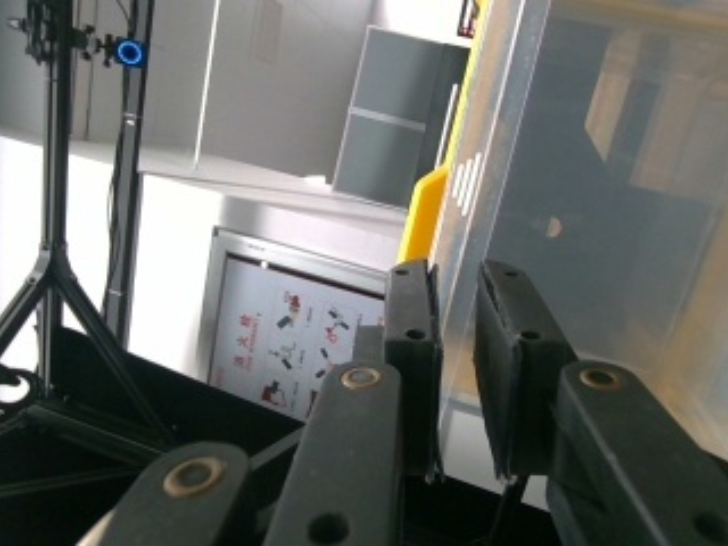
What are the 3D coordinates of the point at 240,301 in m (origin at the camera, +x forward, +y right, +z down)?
(1.534, -0.373, 0.087)

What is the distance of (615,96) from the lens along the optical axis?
5.83 inches

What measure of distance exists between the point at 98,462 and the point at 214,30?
1.66 meters

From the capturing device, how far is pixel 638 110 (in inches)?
5.82

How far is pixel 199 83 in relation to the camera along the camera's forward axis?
210.6 cm

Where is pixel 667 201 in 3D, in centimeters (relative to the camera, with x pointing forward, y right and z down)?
(15.3, 10.0, -2.3)

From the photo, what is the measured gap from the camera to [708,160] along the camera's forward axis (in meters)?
0.15

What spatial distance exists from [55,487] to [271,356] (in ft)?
1.99

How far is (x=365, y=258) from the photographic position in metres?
1.39

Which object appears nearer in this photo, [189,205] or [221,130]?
[189,205]

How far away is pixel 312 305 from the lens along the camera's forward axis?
145.4cm

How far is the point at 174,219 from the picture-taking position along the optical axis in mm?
1563

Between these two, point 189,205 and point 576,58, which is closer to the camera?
point 576,58

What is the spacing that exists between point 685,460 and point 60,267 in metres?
1.51

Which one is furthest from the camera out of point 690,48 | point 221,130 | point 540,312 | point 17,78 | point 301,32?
point 301,32

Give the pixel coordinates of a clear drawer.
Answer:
[649,228]

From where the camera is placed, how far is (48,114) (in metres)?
1.24

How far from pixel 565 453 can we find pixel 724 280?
0.391 feet
